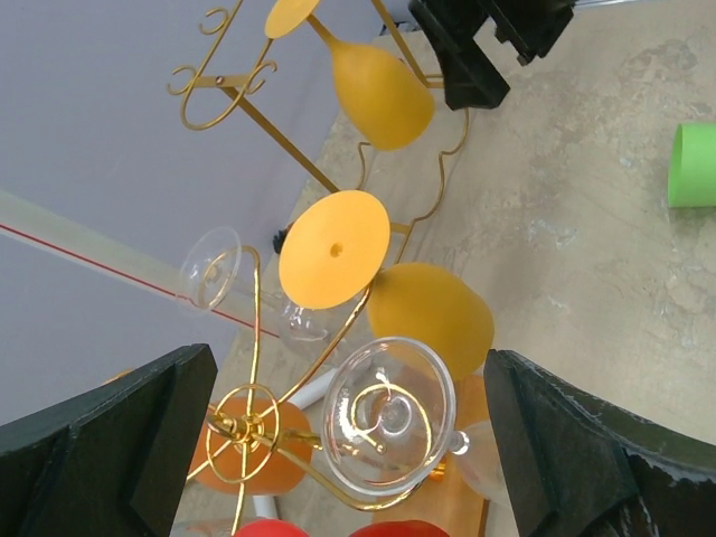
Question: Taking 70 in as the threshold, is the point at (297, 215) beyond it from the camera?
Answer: no

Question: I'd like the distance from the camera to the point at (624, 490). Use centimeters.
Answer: roughly 6.6 cm

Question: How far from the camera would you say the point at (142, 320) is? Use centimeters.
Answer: roughly 66.9 cm

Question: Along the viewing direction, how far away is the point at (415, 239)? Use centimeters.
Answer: roughly 67.0 cm

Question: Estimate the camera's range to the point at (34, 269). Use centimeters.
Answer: roughly 56.0 cm

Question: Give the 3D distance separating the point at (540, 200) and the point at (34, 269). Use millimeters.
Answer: roughly 608 mm

